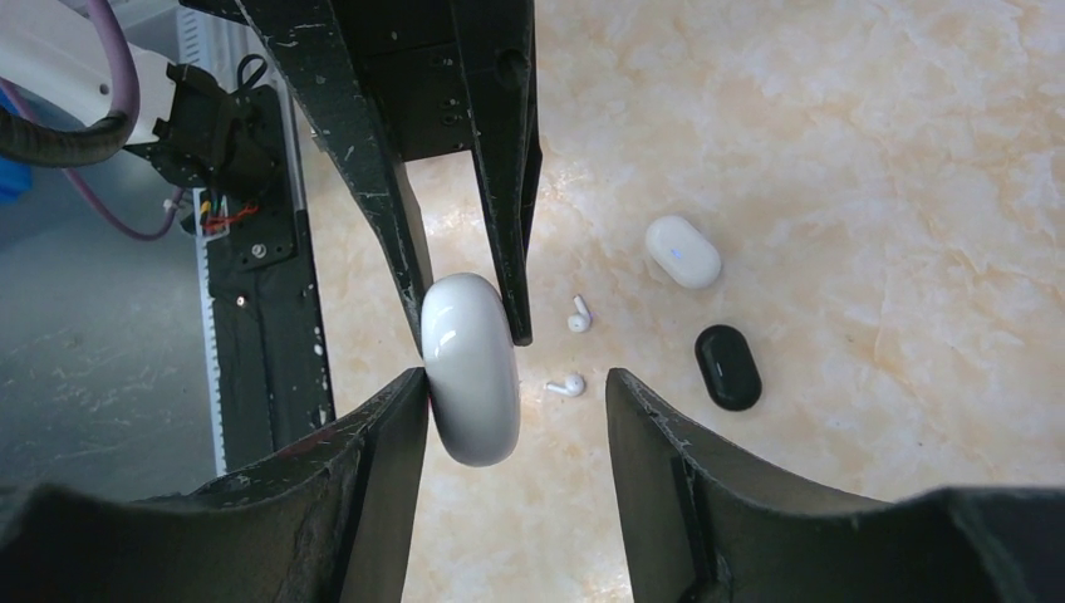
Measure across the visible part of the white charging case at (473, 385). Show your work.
Physical size ≈ 5.2 cm
Endpoints: (455, 274), (487, 465)
Size in pixels = √((487 − 455)² + (465 − 274)²) = 194 px
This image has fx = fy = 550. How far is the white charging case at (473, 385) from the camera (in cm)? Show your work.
Distance from the camera = focal length × physical size ÷ size in pixels = 550 × 5.2 ÷ 194 = 14.7 cm
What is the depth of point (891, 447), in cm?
39.2
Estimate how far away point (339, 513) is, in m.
0.07
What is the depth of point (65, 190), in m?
0.63
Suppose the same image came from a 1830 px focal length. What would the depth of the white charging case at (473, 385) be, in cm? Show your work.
Distance from the camera = focal length × physical size ÷ size in pixels = 1830 × 5.2 ÷ 194 = 49.1 cm
